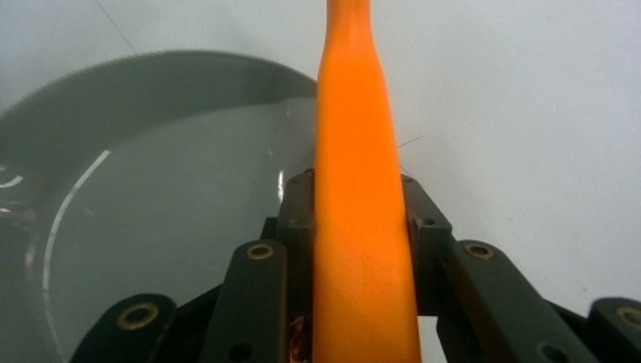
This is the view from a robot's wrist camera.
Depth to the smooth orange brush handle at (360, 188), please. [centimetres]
8.5cm

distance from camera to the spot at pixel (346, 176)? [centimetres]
8.7cm

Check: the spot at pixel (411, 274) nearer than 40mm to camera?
No

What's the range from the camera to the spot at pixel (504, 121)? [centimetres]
18.0cm

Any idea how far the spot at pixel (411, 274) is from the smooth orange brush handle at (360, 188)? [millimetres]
24mm

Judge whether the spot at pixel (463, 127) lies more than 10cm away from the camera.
Yes

